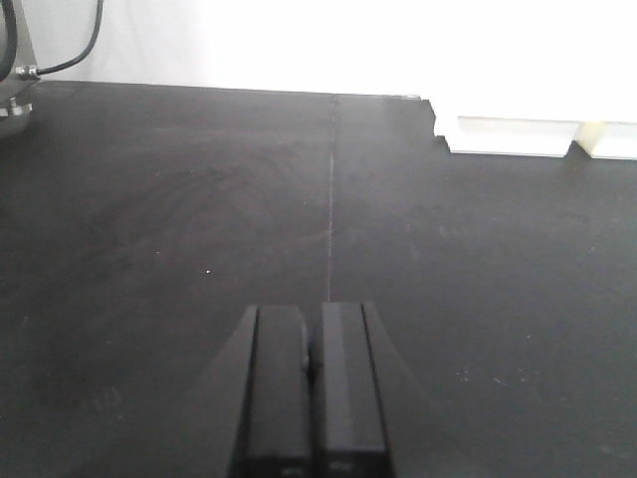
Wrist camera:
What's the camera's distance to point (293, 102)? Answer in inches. Approximately 27.5 in.
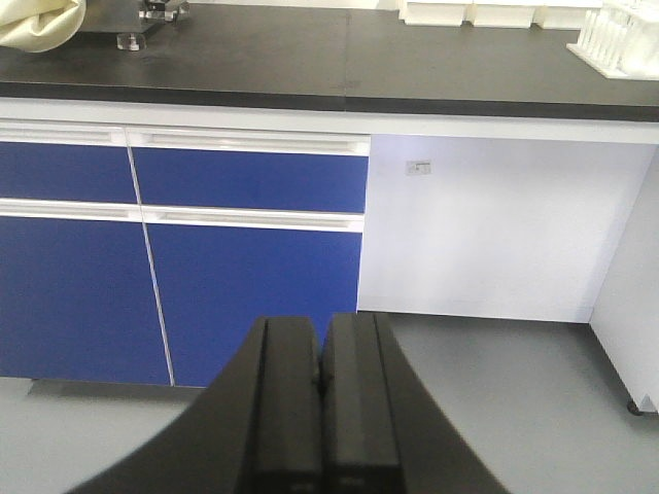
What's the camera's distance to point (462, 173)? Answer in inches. Approximately 46.1 in.
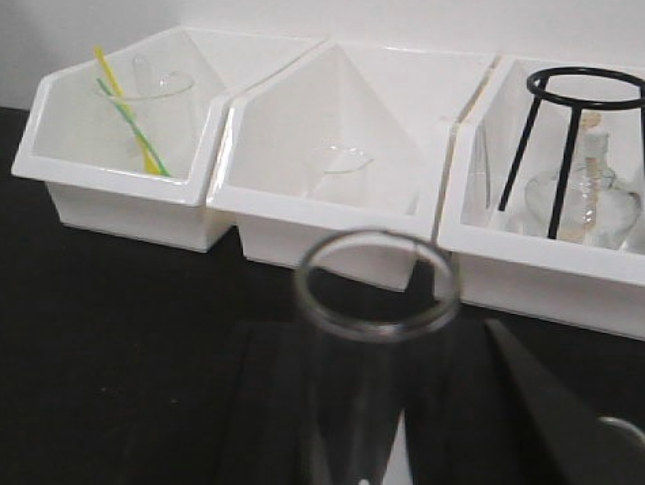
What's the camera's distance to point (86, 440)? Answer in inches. Approximately 13.9 in.
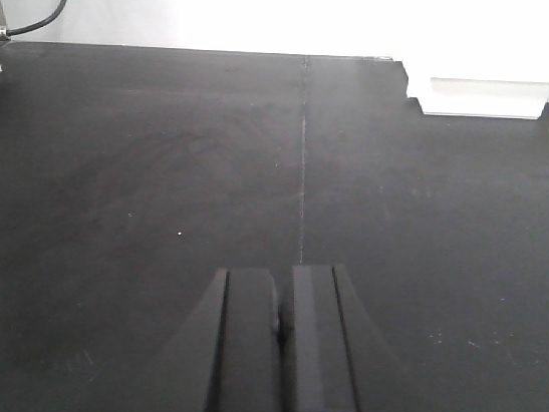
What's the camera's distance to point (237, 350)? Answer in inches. Approximately 3.5 in.
